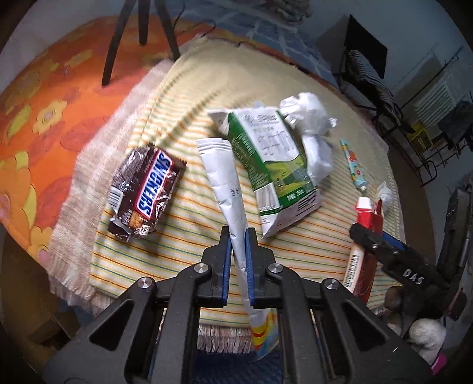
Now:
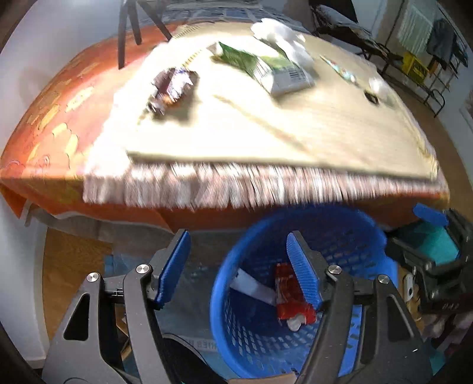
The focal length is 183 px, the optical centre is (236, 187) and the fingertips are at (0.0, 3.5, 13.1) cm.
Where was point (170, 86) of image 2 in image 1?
[142, 194]
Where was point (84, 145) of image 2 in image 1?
[43, 222]
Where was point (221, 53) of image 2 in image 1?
[226, 134]
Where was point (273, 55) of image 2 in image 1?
[290, 159]
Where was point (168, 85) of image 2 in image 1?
[140, 190]
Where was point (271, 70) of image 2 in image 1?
[278, 202]
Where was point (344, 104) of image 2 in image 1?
[341, 237]
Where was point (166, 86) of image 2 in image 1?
[136, 194]
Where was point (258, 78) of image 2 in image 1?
[258, 204]
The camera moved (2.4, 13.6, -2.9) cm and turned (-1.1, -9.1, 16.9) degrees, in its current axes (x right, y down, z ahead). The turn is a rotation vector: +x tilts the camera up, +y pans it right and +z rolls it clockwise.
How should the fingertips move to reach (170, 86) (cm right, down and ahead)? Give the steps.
Same point in image 1: (142, 194)
Lens distortion: too large to triangulate
Depth ~ 17.3 cm
Right of the camera ~ -7.5 cm
Down from the camera ~ -11.4 cm
Offset = (right, down, depth) - fingertips = (-7.5, -11.4, 17.3) - (0.0, 3.5, 13.1) = (-7.5, -14.9, 4.2) cm
Between the fingers? no
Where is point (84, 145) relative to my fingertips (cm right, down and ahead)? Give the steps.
Same point in image 1: (43, 222)
Lens distortion: too large to triangulate
Depth ~ 15.9 cm
Right of the camera ~ -18.4 cm
Down from the camera ~ -5.1 cm
Offset = (right, down, depth) - fingertips = (-18.4, -5.1, 15.9) - (0.0, 3.5, 13.1) = (-18.4, -8.6, 2.8) cm
Between the fingers? no
